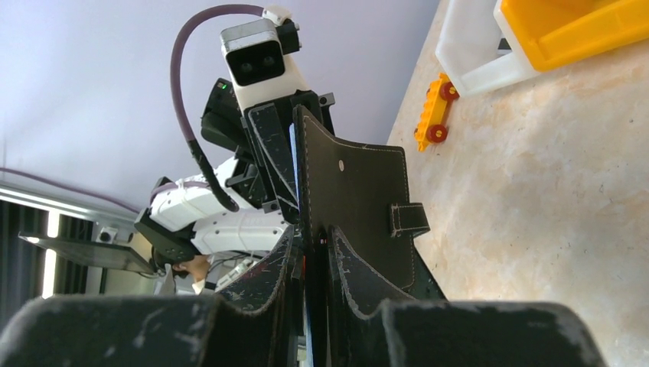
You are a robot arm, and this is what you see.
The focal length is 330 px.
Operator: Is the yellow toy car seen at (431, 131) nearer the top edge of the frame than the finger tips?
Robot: yes
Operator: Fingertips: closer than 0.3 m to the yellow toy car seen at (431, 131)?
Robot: no
